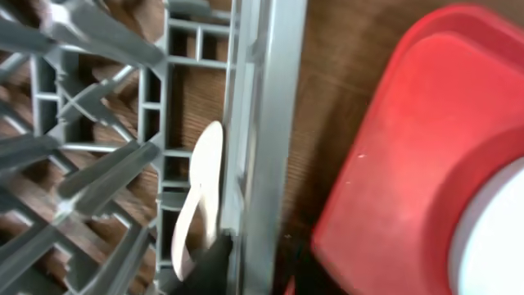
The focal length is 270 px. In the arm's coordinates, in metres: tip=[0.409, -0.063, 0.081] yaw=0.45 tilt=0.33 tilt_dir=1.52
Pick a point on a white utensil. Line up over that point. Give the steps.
White utensil: pixel (205, 177)
Where the gripper would land: (259, 242)
Offset right in the picture ≈ -0.021 m
Offset up in the picture ≈ 0.014 m
Picture right, in the arm's axes = (cos(yaw), sin(yaw)) = (cos(0.45), sin(0.45)) = (0.900, 0.435)
Picture up, in the arm's axes = (-sin(yaw), cos(yaw)) = (-0.435, 0.900)
Move = offset right × picture right + offset up × picture up = -0.021 × (0.900, 0.435) + 0.014 × (-0.435, 0.900) = (-0.025, 0.003) m
Target = tip + move = (0.409, -0.063) + (-0.025, 0.003) = (0.384, -0.060) m
Length of the move = √((-0.025)² + 0.003²) = 0.025 m
Lined up before moving (within 0.02 m)? 0.025 ≥ 0.02, so no
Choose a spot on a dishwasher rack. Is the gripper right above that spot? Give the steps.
Dishwasher rack: pixel (271, 97)
Where the gripper would land: (259, 242)
Offset right in the picture ≈ -0.002 m
Offset up in the picture ≈ 0.050 m
Picture right, in the arm's axes = (cos(yaw), sin(yaw)) = (cos(0.45), sin(0.45)) = (0.900, 0.435)
Picture up, in the arm's axes = (-sin(yaw), cos(yaw)) = (-0.435, 0.900)
Move = offset right × picture right + offset up × picture up = -0.002 × (0.900, 0.435) + 0.050 × (-0.435, 0.900) = (-0.024, 0.044) m
Target = tip + move = (0.409, -0.063) + (-0.024, 0.044) = (0.385, -0.019) m
Length of the move = √((-0.024)² + 0.044²) = 0.050 m
Lined up (within 0.02 m)? 0.050 ≥ 0.02, so no
